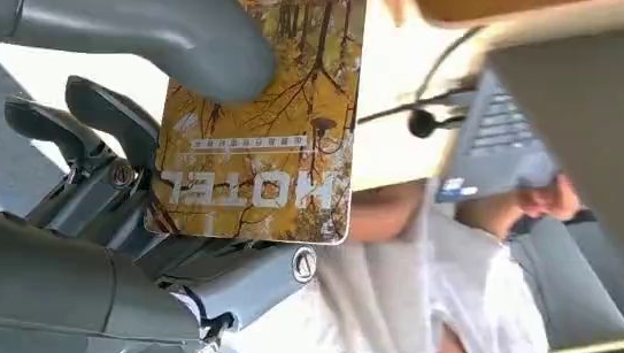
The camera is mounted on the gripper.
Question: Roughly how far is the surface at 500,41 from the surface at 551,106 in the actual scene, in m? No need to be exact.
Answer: approximately 0.07 meters

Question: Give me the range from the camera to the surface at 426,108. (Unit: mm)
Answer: approximately 434 millimeters

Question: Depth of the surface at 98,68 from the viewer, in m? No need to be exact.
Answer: approximately 0.33 meters

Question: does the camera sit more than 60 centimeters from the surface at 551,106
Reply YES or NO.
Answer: NO

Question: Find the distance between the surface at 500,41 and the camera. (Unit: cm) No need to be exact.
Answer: approximately 38 centimeters

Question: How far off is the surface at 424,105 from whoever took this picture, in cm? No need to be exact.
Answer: approximately 43 centimeters

